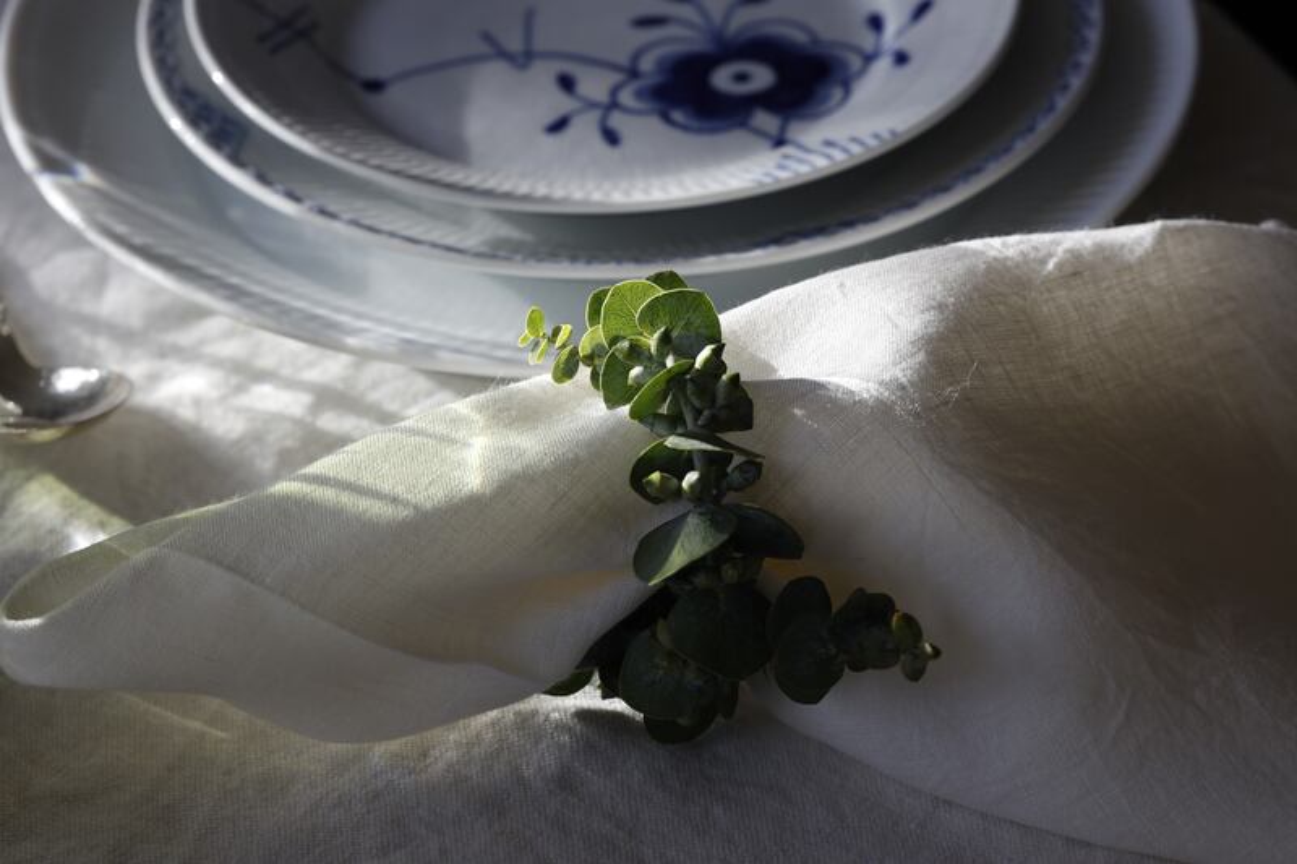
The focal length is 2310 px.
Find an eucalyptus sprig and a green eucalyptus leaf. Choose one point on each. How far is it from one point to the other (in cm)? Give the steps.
Eucalyptus sprig: pixel (710, 530), depth ≈ 47.2 cm
Green eucalyptus leaf: pixel (681, 542), depth ≈ 47.5 cm
Difference in the image plane ≈ 0.6 cm
Depth difference = 47.5 − 47.2 = 0.3 cm
Straight-line distance = √(difference in the image plane² + depth difference²) = √(0.6² + 0.3²) = 0.7 cm
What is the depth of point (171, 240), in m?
0.65
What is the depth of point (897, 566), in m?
0.50
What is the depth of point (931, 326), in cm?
52.7
